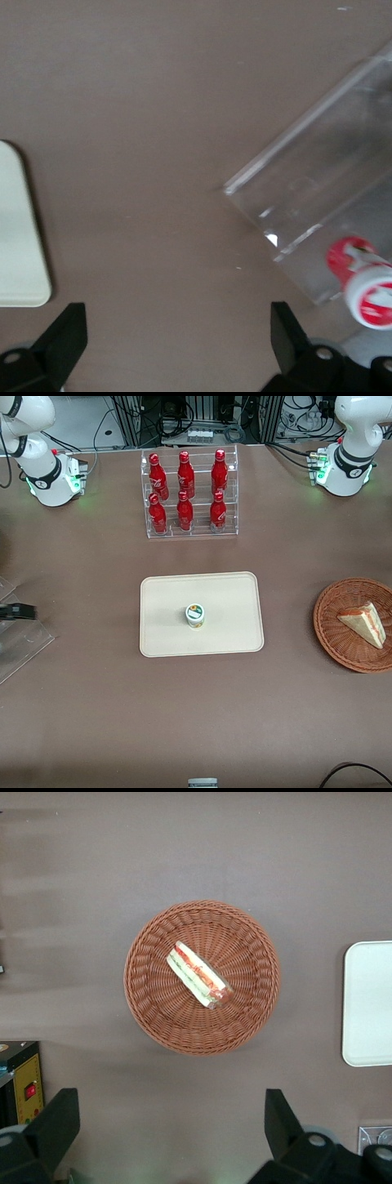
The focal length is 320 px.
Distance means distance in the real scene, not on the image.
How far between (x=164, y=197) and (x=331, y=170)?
0.223 m

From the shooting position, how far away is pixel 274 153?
403mm

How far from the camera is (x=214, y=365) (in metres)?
0.522

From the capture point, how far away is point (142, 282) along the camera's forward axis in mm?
484

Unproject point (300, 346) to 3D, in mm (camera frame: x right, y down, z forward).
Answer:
(35, 50, 103)

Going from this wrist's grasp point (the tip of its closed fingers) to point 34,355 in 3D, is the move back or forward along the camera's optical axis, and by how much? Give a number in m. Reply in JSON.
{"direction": "back", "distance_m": 0.051}

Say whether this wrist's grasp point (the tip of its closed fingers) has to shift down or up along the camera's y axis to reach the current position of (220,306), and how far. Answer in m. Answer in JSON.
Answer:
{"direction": "down", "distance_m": 0.117}

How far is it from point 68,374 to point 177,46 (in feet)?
1.169

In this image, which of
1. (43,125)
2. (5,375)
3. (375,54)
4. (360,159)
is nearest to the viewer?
(5,375)

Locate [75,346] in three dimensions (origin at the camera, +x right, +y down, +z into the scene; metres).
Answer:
(-0.049, 0.062, 0.129)

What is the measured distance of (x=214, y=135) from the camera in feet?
1.324

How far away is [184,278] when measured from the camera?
0.474m

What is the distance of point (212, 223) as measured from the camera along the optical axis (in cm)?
44.2

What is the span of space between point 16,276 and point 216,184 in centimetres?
35.1

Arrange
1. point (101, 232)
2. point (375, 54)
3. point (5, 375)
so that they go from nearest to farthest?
point (5, 375) < point (375, 54) < point (101, 232)

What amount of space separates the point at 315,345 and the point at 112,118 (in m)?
0.373

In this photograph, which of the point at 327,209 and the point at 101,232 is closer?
the point at 327,209

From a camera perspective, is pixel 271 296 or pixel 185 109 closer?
pixel 185 109

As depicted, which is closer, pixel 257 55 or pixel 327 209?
pixel 257 55

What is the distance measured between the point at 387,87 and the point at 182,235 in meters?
0.319

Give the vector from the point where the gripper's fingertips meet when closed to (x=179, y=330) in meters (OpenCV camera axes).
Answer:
(-0.018, 0.163, 0.350)

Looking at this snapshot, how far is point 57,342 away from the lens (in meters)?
0.112

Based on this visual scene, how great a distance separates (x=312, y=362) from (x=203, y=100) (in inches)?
13.56

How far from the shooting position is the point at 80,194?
446 millimetres

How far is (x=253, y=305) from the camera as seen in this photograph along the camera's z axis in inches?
18.83

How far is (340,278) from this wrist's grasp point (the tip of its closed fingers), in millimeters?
214

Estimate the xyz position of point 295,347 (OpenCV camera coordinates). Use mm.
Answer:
(33, 51, 104)
